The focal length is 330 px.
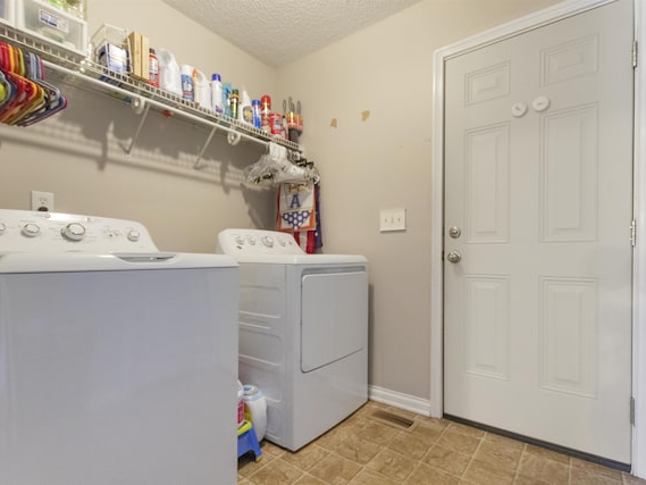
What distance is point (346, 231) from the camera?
2.13 m

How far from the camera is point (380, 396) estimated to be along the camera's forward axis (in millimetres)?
1928

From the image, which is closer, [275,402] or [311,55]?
[275,402]

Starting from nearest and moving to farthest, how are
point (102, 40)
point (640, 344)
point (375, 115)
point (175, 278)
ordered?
point (175, 278) → point (640, 344) → point (102, 40) → point (375, 115)

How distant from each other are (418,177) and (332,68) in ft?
3.32

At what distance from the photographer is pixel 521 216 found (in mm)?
1504

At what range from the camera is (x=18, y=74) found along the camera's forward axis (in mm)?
1115

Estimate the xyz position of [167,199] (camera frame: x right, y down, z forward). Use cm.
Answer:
(-87, -24, 188)

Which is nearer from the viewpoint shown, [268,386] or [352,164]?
[268,386]

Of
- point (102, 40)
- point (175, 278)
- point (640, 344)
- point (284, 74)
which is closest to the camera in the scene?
point (175, 278)

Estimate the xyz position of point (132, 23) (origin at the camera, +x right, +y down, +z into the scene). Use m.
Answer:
(-0.97, -1.12, 1.73)

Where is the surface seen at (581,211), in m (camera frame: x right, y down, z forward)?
(1.12, -0.13, 1.36)

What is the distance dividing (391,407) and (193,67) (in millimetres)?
2239

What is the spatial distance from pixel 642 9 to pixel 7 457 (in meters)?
2.44

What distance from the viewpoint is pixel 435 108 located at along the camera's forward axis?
5.76 ft

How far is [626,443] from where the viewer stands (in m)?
1.25

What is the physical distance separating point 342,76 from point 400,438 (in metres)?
2.13

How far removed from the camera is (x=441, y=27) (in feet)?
5.75

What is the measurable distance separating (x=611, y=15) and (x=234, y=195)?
6.94ft

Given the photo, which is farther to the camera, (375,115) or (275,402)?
(375,115)

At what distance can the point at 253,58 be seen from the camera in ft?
7.76

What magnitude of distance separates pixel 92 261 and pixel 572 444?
1.91 meters

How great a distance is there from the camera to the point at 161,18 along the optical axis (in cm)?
185
